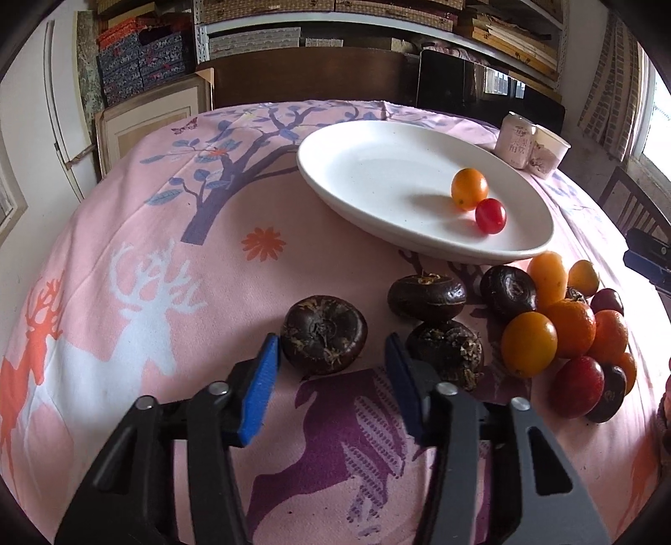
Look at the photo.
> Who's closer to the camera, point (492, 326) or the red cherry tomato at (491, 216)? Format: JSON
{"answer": "point (492, 326)"}
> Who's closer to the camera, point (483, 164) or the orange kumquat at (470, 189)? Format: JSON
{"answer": "orange kumquat at (470, 189)"}
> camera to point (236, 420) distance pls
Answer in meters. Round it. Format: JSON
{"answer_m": 0.07}
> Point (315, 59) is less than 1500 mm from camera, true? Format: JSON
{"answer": true}
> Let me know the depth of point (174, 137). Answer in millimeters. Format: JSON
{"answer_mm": 346}
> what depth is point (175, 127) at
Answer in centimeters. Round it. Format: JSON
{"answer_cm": 39}
